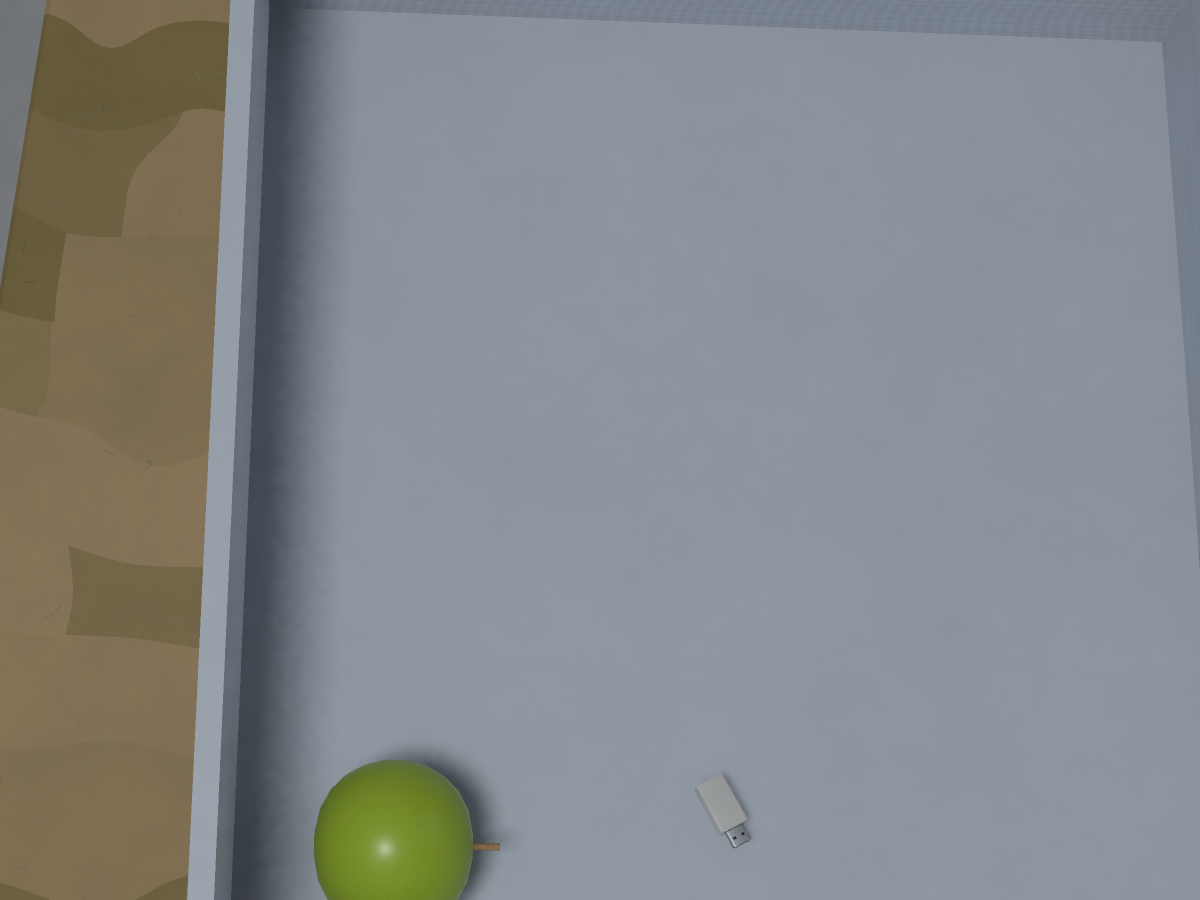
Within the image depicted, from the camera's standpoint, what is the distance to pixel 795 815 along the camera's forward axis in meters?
1.096

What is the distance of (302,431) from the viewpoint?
1.131m

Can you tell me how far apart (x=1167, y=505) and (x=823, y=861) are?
20.7cm

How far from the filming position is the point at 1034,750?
111.3 cm

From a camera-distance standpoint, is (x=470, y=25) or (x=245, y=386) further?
(x=470, y=25)

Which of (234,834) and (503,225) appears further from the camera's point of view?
(503,225)

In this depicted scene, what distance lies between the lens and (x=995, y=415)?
1.158m

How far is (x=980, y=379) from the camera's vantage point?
1162 millimetres

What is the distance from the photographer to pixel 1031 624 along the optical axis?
1129mm

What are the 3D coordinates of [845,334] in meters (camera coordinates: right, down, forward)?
(0.101, -0.047, 1.164)

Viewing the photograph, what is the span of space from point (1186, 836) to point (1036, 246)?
253 millimetres

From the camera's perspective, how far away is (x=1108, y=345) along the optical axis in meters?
1.172

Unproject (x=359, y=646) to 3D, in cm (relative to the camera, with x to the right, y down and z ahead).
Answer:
(-9.4, 7.7, 110.4)

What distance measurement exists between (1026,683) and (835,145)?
242 mm

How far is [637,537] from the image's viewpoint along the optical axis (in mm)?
1128

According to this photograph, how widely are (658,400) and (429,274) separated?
0.107 metres

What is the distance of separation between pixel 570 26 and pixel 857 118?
12.7cm

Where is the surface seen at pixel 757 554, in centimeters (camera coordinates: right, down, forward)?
(6.3, 4.2, 113.0)

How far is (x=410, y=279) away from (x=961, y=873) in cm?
32.4

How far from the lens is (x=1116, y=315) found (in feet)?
3.860

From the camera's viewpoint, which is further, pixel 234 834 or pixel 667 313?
pixel 667 313
